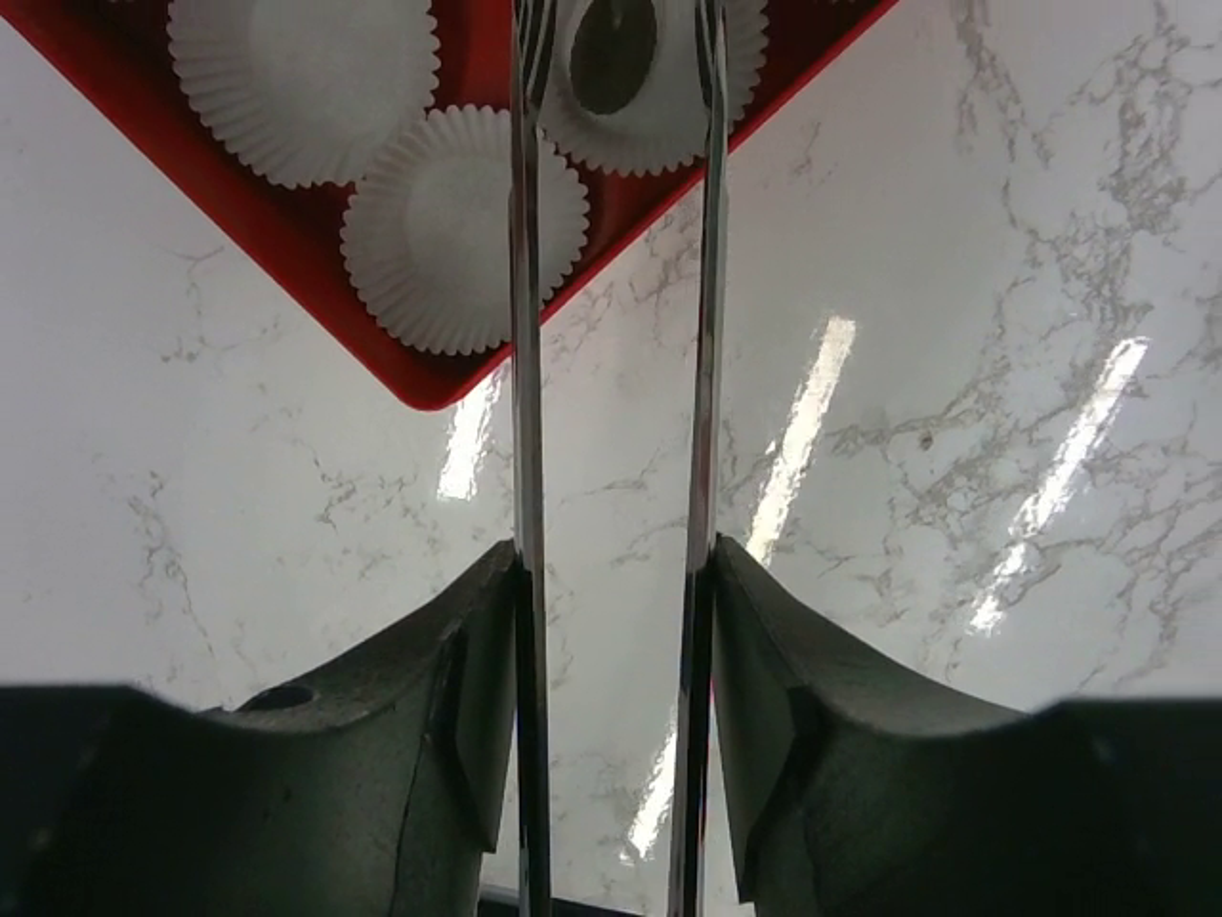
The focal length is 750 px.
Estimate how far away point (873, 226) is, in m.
0.26
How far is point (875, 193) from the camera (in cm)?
25.8
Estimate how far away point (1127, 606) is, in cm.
32.1
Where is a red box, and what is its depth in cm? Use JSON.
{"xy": [214, 182], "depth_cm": 21.4}
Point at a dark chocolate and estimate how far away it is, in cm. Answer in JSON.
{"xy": [615, 48], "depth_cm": 22.4}
